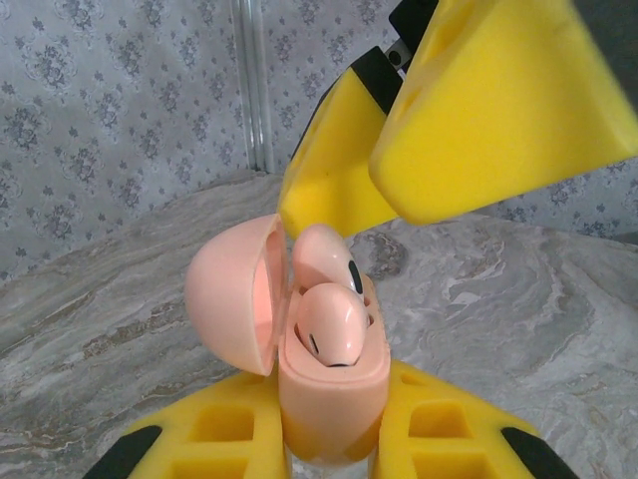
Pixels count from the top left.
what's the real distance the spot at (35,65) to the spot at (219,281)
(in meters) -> 0.578
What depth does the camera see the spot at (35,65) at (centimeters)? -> 47.8
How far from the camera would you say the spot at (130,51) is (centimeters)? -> 57.8
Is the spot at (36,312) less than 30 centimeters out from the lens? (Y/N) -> N
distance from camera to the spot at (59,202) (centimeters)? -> 53.6
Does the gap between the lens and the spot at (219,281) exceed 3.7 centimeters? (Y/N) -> Y
